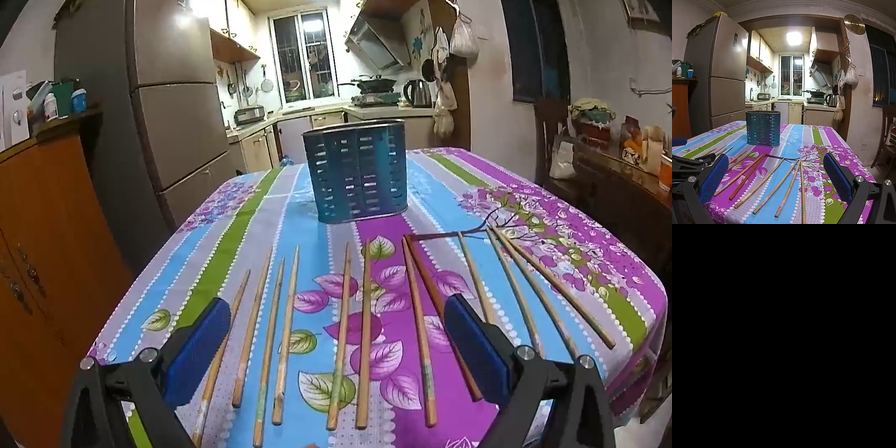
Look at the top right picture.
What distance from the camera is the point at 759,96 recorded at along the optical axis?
3277mm

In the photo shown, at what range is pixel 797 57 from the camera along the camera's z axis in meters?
3.472

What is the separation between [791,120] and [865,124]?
82.55 inches

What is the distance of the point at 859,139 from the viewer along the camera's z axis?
133.0 cm

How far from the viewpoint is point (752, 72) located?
2917 millimetres

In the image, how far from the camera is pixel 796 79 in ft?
11.805

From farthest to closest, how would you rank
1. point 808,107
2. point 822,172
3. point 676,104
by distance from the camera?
point 808,107
point 676,104
point 822,172

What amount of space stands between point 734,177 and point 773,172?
10.8 cm

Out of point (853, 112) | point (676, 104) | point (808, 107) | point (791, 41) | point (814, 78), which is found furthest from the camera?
point (814, 78)

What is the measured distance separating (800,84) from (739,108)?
2.692m

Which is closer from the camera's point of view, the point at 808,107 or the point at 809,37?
the point at 808,107

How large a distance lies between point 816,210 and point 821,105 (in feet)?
6.116

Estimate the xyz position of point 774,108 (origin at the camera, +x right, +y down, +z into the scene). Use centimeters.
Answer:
(-26.5, -11.0, 321.8)

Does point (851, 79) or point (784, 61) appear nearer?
point (851, 79)

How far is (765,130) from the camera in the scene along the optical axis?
1.506 feet

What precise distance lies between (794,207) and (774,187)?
0.247 feet

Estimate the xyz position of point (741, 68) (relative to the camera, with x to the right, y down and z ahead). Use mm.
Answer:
(-479, -514, 1238)

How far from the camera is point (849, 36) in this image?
3.846 ft

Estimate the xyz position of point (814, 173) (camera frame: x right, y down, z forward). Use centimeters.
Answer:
(8.6, 16.7, 28.5)

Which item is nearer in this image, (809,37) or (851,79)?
(851,79)

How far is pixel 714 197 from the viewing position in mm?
166

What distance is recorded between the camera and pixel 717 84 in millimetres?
904

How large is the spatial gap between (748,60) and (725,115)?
1.548m
